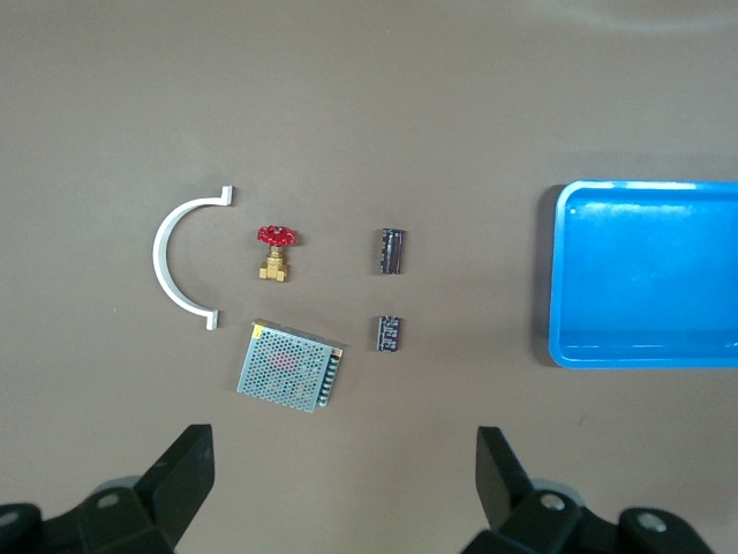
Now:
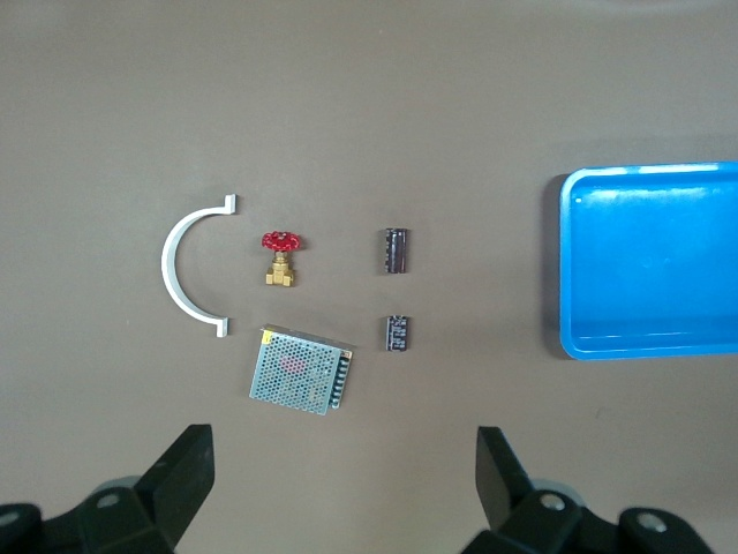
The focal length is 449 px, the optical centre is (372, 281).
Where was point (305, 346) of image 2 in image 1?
[295, 343]
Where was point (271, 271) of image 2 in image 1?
[265, 266]
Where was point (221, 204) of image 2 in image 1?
[218, 195]
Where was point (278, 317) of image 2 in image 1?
[269, 312]
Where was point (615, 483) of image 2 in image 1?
[593, 489]
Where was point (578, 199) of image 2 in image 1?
[572, 209]
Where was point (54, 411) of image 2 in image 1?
[32, 398]
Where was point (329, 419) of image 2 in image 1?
[316, 417]
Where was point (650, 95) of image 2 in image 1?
[647, 112]
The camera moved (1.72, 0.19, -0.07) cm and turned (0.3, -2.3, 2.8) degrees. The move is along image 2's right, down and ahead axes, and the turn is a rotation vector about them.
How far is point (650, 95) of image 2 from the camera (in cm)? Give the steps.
In image 1: (647, 112)
Lens distortion: small
Without the rotation = (647, 112) rotated by (-0.3, 2.3, -2.8) degrees = (663, 96)
Parallax in x = 663 - 650 = 13 px
Pixels from centre = 663 - 372 = 291 px
Depth = (focal length × move right - pixels from centre × move ahead) / parallax = (449 × 1.72 - 291 × (-0.07)) / 13 = (772.28 - (-20.37)) / 13 = 792.65 / 13 = 61.0 cm
